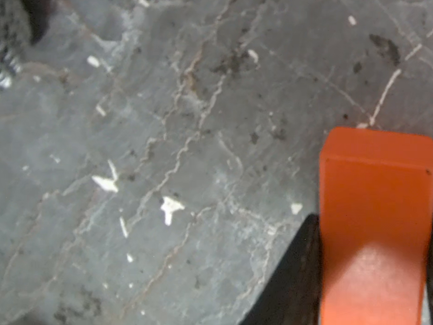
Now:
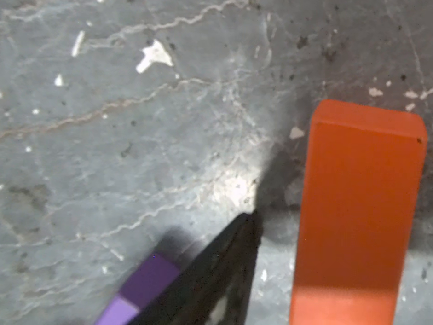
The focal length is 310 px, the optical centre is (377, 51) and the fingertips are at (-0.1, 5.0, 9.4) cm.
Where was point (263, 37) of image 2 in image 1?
[226, 151]
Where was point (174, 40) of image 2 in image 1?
[174, 190]
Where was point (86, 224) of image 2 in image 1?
out of view
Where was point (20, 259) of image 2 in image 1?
out of view
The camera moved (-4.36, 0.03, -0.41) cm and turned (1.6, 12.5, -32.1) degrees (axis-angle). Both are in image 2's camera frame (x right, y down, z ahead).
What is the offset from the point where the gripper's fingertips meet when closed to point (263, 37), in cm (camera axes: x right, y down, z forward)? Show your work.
Same point in image 1: (226, 151)
Lens distortion: small
With the camera's turn undone = (226, 151) rotated by (-1.6, -12.5, 32.1) degrees = (92, 45)
Parallax in x = 92 - 263 = -171 px
Pixels from centre = 92 - 377 = -285 px
Depth = (focal length * move right - pixels from centre * move ahead) / parallax = (310 * (-4.36) - (-285) * (-0.41)) / (-171) = (-1351.6 - 116.85) / (-171) = -1468.45 / (-171) = 8.6 cm
Right of the camera = (x - centre x) * depth / focal length = (263 - 377) * 8.6 / 310 = -3.2 cm
Down from the camera = (y - centre y) * depth / focal length = (37 - 51) * 8.6 / 310 = -0.4 cm
Offset = (right, down, depth) - fingertips = (-3.2, -0.4, 8.6) - (-0.1, 5.0, 9.4) = (-3.1, -5.4, -0.8) cm
Between the fingers? no
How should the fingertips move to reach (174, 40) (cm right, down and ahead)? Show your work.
Same point in image 1: (174, 190)
Lens distortion: small
With the camera's turn undone = (174, 190) rotated by (-1.6, -12.5, 32.1) degrees = (-2, 51)
Parallax in x = -2 - 174 = -176 px
Pixels from centre = -2 - 377 = -379 px
Depth = (focal length * move right - pixels from centre * move ahead) / parallax = (310 * (-4.36) - (-379) * (-0.41)) / (-176) = (-1351.6 - 155.39) / (-176) = -1506.99 / (-176) = 8.6 cm
Right of the camera = (x - centre x) * depth / focal length = (174 - 377) * 8.6 / 310 = -5.6 cm
Down from the camera = (y - centre y) * depth / focal length = (40 - 51) * 8.6 / 310 = -0.3 cm
Offset = (right, down, depth) - fingertips = (-5.6, -0.3, 8.6) - (-0.1, 5.0, 9.4) = (-5.5, -5.3, -0.8) cm
Between the fingers? no
